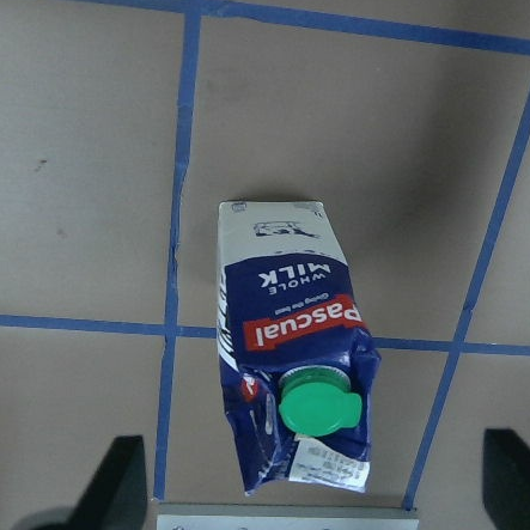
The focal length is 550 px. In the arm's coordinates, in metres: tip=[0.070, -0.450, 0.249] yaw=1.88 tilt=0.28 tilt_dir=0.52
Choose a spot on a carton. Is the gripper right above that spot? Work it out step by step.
Carton: at (293, 339)
Going straight down, the gripper lands at: (274, 250)
Offset right in the picture ≈ 0.004 m
Offset up in the picture ≈ -0.017 m
Picture right, in the arm's axes = (cos(yaw), sin(yaw)) = (cos(1.88), sin(1.88)) = (-0.304, 0.953)
Picture up, in the arm's axes = (-sin(yaw), cos(yaw)) = (-0.953, -0.304)
Move = offset right × picture right + offset up × picture up = 0.004 × (-0.304, 0.953) + (-0.017) × (-0.953, -0.304) = (0.015, 0.009) m
Goal = tip + move = (0.070, -0.450) + (0.015, 0.009) = (0.085, -0.441) m
Distance to move = √(0.015² + 0.009²) = 0.017 m
Lined up (within 0.02 m)? 0.017 < 0.02, so yes
